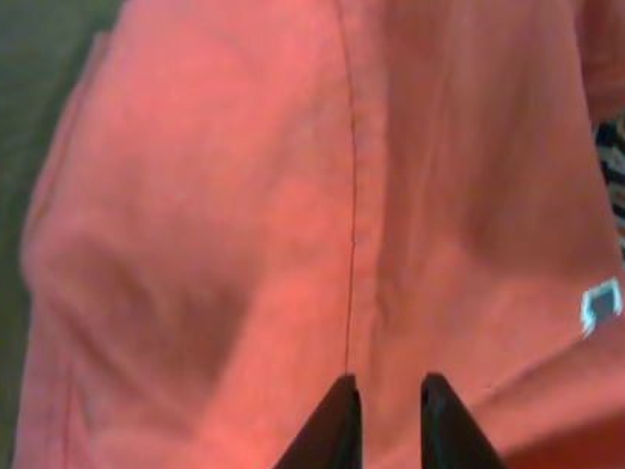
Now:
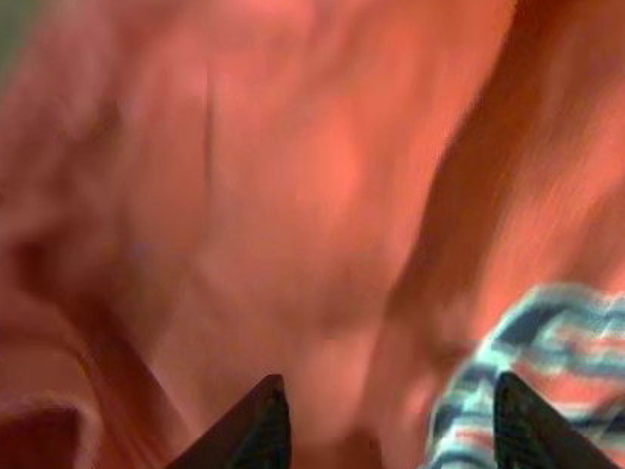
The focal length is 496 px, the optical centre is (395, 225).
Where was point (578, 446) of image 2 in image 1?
on the gripper
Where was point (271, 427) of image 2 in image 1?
on the gripper
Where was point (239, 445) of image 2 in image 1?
on the gripper
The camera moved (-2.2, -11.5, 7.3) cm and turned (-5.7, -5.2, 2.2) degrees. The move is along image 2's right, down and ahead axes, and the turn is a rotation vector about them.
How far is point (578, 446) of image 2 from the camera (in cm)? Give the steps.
Same point in image 1: it moves with the camera, so can't triangulate
Estimated depth ≈ 6.5 cm
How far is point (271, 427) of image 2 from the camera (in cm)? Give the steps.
Same point in image 1: it moves with the camera, so can't triangulate
Estimated depth ≈ 8.2 cm
